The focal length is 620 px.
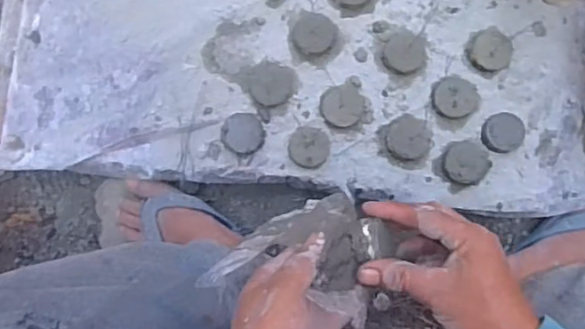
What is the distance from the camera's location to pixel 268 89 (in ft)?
2.186

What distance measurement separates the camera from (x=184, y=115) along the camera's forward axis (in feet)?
2.186

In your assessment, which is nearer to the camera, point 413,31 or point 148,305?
point 148,305

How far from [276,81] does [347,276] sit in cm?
28.4

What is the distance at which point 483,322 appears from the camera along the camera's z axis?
0.413 meters

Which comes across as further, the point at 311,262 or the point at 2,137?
the point at 2,137

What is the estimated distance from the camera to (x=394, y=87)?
680 mm

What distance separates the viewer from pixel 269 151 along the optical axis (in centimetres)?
68.1

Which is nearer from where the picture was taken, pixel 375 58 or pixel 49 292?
pixel 49 292

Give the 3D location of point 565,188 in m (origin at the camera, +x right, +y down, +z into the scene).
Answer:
(0.308, 0.027, 0.693)

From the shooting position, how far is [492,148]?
2.188 feet

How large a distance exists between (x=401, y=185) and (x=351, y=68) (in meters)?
0.139

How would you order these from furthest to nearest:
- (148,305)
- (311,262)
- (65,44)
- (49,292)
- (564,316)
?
(65,44), (564,316), (148,305), (49,292), (311,262)

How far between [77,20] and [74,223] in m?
0.232

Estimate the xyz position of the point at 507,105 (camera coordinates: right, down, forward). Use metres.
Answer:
(0.237, -0.065, 0.680)

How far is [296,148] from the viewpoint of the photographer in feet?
2.139

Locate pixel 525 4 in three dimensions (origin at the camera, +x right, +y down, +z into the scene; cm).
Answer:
(25.8, -17.7, 68.1)

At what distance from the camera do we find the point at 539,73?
68.3 cm

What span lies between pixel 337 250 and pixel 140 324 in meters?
0.172

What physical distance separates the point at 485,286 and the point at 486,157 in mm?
290

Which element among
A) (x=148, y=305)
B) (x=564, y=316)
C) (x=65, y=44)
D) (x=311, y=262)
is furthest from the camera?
(x=65, y=44)

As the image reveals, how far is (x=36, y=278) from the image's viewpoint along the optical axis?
0.486m
